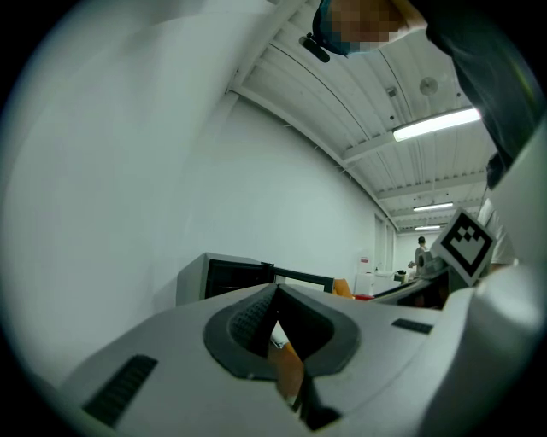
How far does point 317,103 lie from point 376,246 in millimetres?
3729

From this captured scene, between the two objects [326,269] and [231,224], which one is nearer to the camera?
[231,224]

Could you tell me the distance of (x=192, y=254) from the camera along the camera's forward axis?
0.827 m

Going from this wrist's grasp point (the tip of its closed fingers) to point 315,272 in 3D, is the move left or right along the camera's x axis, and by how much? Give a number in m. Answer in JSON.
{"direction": "right", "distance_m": 0.514}

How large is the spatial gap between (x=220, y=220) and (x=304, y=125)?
1792mm

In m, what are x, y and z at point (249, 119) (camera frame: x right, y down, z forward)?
(-0.289, -1.155, 1.290)

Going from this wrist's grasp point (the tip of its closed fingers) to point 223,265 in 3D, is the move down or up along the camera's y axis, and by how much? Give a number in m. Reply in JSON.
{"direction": "down", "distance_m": 0.202}

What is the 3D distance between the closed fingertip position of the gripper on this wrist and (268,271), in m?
0.691

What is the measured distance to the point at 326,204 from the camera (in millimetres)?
1828

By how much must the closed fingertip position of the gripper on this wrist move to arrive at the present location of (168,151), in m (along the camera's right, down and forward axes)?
(-0.551, -0.395, 0.399)

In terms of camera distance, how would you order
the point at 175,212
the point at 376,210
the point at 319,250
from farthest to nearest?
the point at 376,210 > the point at 319,250 > the point at 175,212

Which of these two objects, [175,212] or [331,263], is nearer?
[175,212]

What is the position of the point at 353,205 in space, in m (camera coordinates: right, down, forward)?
(1.592, -0.253, 2.364)

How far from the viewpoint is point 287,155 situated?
5.003 ft

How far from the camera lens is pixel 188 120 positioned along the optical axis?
1.922ft

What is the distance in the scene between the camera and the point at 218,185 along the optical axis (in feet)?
3.323

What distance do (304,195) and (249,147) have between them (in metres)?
0.857

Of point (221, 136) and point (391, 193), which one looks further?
point (391, 193)

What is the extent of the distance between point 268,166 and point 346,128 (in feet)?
4.730

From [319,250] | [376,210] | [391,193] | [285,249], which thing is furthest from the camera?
[376,210]

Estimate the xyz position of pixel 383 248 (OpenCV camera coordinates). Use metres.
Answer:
(3.632, 1.042, 3.499)

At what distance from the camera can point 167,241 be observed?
714 millimetres

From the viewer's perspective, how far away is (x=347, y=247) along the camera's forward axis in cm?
203.3

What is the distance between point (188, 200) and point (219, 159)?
0.460 m

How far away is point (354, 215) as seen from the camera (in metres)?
2.317

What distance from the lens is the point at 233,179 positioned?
3.611ft

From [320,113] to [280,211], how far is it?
1521 mm
